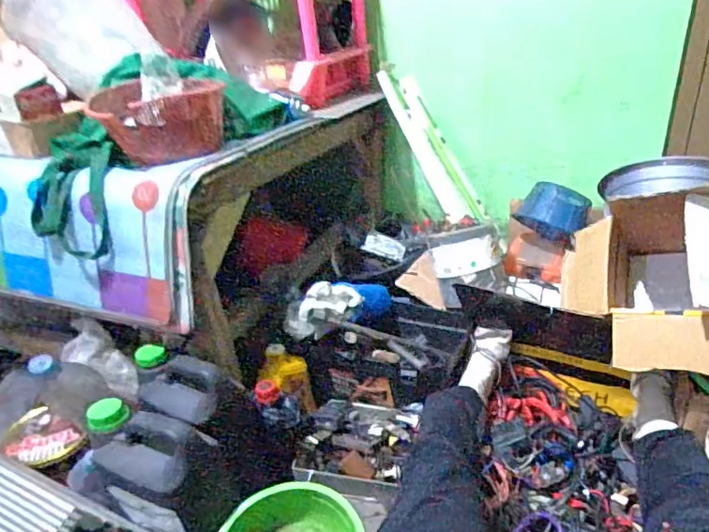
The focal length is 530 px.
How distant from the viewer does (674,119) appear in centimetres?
112.2

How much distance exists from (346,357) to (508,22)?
86.0cm

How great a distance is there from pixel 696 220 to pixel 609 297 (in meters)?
0.20

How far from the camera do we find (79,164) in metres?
0.91

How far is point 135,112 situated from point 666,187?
92.3 cm

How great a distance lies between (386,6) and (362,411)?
93.5 cm

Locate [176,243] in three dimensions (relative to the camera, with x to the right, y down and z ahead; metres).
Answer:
(-0.253, -0.027, 0.868)

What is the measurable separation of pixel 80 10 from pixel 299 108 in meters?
0.42

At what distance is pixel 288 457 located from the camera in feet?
3.29

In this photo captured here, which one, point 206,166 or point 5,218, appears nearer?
point 206,166

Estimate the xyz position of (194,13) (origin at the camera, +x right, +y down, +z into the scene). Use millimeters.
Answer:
(-338, -564, 1361)

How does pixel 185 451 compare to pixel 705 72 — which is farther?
pixel 705 72

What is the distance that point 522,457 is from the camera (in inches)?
34.27

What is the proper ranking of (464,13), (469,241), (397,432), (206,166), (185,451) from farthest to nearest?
(464,13)
(469,241)
(397,432)
(206,166)
(185,451)

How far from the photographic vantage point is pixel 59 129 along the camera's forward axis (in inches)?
40.60

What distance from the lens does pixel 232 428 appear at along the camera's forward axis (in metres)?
0.94

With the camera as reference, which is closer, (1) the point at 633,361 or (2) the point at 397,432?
(1) the point at 633,361

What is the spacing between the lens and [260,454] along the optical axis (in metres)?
0.97

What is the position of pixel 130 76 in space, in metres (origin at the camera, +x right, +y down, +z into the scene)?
(-0.346, -0.301, 0.987)

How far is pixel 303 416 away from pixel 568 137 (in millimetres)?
884

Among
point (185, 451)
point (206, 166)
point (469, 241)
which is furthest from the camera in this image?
point (469, 241)

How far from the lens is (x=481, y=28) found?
1276mm

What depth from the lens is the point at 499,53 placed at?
50.25 inches
